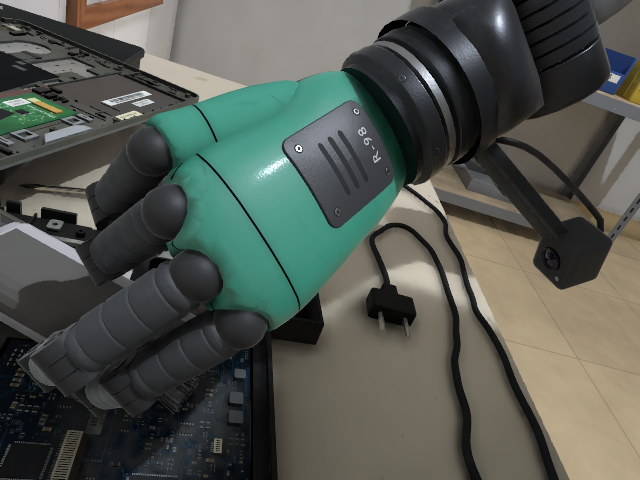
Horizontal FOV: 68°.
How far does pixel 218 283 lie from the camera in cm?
13.9

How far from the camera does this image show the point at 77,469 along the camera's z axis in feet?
0.609

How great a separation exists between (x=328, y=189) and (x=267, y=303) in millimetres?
42

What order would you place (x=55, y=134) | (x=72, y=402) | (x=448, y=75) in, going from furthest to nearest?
(x=55, y=134), (x=72, y=402), (x=448, y=75)

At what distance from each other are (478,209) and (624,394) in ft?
2.518

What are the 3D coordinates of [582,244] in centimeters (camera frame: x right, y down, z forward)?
(11.7, 0.2, 21.2)

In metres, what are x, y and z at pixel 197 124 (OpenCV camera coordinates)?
(-0.038, -0.035, 0.146)

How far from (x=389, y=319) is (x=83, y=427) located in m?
0.215

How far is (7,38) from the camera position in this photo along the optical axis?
1.513ft

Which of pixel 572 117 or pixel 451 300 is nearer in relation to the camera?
pixel 451 300

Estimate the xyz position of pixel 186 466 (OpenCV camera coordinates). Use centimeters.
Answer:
(-5.6, 9.6, 20.1)

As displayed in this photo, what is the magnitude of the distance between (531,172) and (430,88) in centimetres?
214.2

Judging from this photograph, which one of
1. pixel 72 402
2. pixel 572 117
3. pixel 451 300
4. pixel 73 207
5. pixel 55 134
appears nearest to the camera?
pixel 72 402

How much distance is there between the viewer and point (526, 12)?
0.620 feet

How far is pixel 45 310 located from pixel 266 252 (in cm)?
10.9

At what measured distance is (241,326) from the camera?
14.3 centimetres

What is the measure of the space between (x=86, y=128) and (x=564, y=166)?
84.64 inches

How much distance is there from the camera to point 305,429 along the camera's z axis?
0.833 feet

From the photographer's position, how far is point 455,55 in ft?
0.554

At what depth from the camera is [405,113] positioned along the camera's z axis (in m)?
0.170

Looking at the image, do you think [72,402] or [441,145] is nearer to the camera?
[441,145]

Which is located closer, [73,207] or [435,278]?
[73,207]

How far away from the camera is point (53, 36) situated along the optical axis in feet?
1.656
